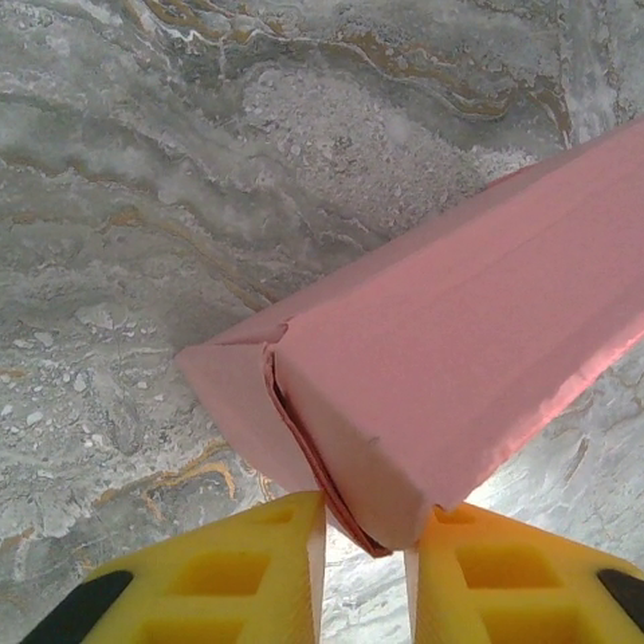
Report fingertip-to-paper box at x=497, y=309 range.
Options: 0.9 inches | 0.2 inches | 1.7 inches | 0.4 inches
1.7 inches
